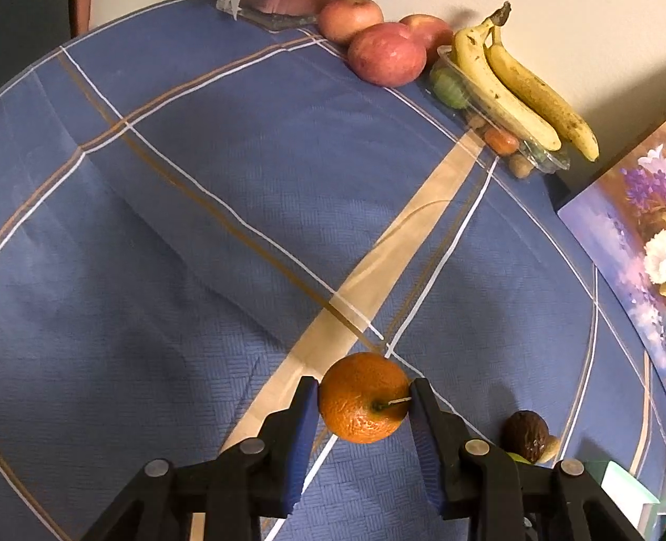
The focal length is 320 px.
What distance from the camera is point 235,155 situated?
19.5 centimetres

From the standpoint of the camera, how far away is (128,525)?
4.3cm

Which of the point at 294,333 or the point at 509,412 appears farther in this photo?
the point at 509,412

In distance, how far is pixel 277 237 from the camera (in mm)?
181

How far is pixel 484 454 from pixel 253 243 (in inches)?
5.90

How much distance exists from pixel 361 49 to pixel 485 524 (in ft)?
1.096

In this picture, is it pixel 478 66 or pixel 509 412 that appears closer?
pixel 509 412

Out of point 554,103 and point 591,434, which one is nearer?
point 591,434

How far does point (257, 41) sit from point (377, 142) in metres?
0.171

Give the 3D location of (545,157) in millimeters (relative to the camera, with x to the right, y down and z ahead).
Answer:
(220, -127, 273)

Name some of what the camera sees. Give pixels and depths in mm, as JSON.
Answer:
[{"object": "orange", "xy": [363, 397], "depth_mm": 102}]

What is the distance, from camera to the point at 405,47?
0.811 feet

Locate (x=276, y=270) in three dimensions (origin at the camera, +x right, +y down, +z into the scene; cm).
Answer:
(-3.0, 0.0, 17.3)

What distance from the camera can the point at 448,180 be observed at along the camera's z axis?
254 millimetres

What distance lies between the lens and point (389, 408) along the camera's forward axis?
0.332 feet

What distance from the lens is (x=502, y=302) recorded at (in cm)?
22.3

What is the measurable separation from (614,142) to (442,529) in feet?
1.564

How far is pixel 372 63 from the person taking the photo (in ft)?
0.842
